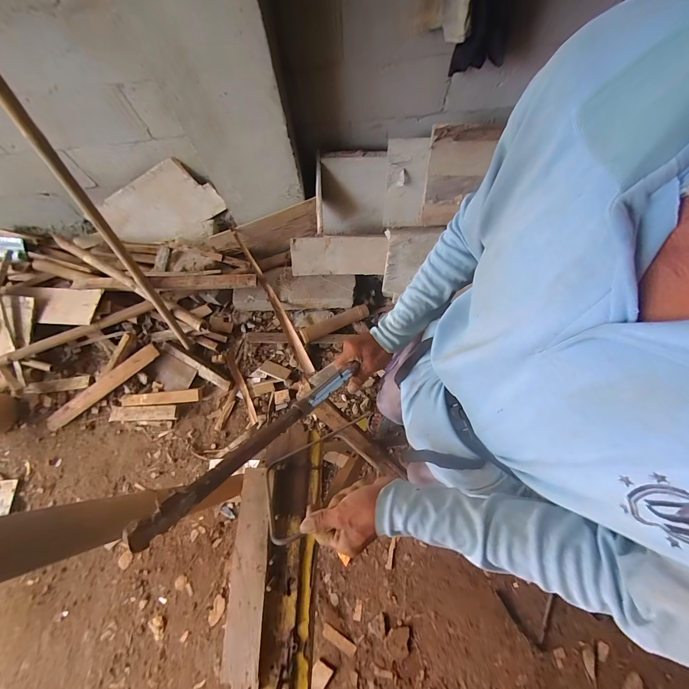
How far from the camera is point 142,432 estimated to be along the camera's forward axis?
1.400 meters

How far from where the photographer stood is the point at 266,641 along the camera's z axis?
1.683ft

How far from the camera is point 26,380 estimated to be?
147.4 cm

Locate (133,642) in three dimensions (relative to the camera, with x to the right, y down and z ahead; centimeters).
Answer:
(-81.7, 115.1, 117.6)

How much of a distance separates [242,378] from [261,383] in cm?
10.4

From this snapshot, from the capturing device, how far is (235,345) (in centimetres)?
151.2

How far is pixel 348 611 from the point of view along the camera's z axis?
3.862ft

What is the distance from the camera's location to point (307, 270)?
1.437m

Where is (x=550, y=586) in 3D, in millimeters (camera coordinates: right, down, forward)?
(204, 240, 302)

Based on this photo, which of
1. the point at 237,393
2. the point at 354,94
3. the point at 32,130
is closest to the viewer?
the point at 32,130

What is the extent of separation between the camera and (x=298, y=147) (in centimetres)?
115.4

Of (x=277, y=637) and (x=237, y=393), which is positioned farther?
(x=237, y=393)

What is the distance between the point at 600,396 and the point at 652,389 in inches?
1.26

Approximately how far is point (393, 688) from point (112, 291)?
6.471 feet

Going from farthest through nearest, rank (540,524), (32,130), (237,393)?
(237,393) > (32,130) > (540,524)

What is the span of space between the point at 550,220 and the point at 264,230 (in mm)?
1385

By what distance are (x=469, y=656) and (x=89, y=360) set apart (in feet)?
6.840

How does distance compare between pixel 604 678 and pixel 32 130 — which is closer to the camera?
pixel 32 130

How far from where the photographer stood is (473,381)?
344mm

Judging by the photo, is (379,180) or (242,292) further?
(242,292)

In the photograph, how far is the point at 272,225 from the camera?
4.658 ft

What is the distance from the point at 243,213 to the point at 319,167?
39.7 cm

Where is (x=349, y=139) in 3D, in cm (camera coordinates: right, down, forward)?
(2.0, -86.2, 128.0)
